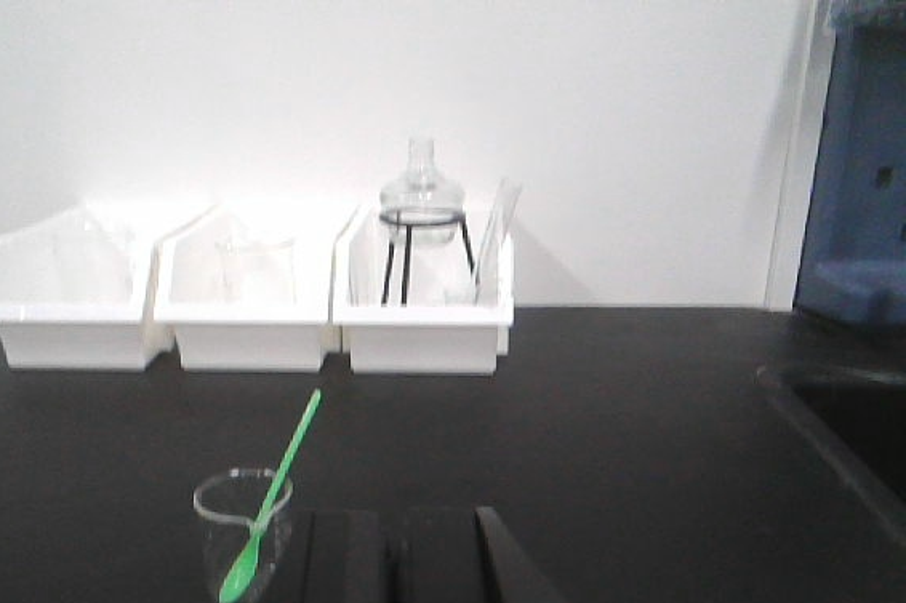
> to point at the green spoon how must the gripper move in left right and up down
It needs 70 mm left and 162 mm down.
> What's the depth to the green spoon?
Roughly 388 mm from the viewpoint.
